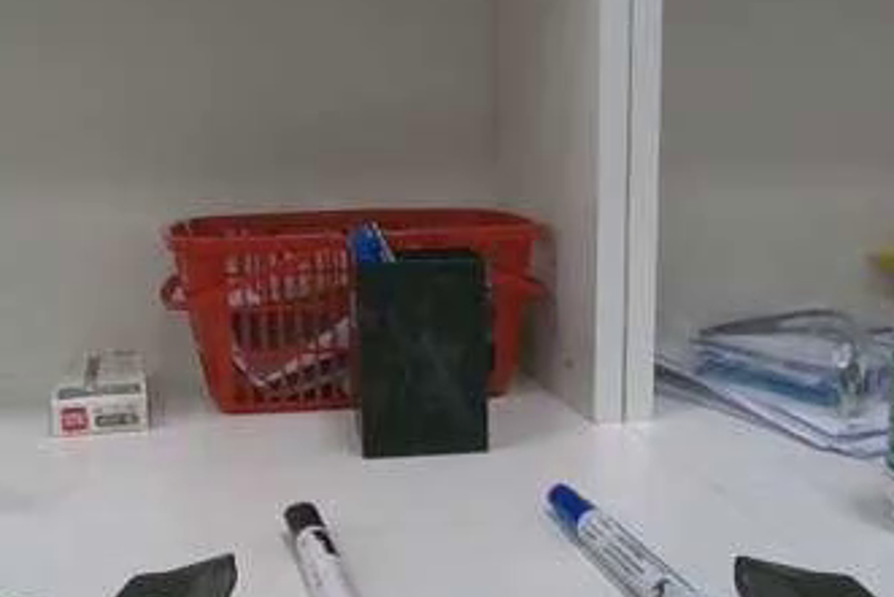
**Question:** I'm about to grab the black pen holder at pixel x=422, y=352. How wide is it, in cm?
**Answer:** about 7.3 cm

**Question:** real length of the black pen holder at pixel x=422, y=352, in cm?
**Answer:** about 11.0 cm

